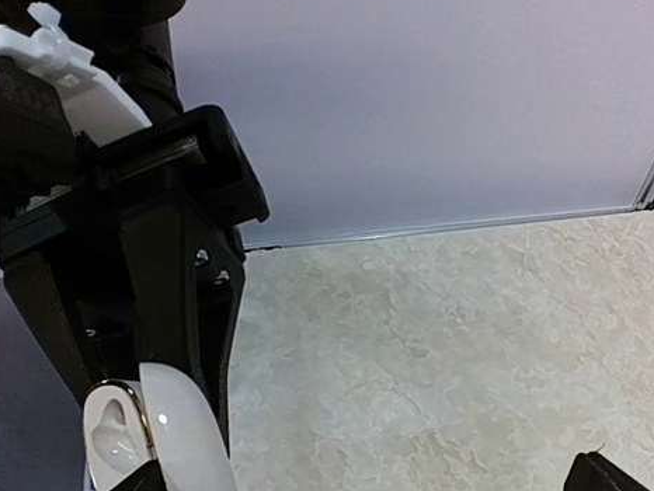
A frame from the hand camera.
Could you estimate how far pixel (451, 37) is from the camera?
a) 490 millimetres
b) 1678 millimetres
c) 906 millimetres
a
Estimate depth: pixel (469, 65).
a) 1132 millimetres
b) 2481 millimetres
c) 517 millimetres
c
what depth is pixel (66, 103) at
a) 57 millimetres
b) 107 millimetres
b
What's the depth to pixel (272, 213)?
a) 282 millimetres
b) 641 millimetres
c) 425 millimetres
b
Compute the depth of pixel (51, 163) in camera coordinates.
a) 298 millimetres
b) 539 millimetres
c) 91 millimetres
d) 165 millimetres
c
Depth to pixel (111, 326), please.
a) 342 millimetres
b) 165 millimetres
b
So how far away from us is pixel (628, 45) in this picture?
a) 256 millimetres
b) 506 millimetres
b
